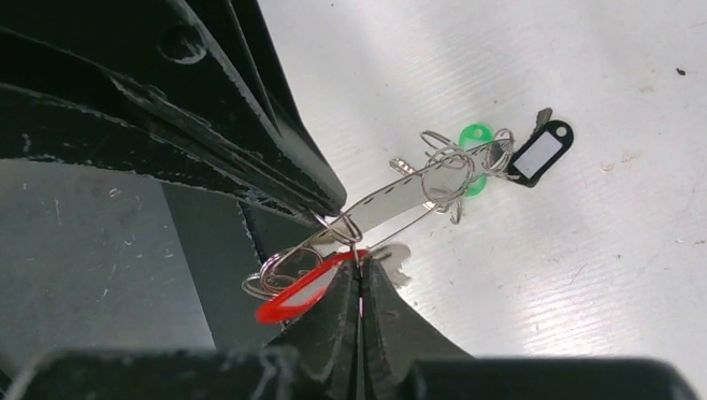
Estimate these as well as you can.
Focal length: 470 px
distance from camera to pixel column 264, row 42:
14cm
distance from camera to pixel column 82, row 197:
43cm
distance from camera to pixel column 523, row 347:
29cm
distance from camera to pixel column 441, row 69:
32cm
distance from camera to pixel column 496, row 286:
30cm
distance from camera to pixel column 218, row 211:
38cm
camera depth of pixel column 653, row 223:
27cm
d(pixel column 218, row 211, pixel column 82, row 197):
15cm
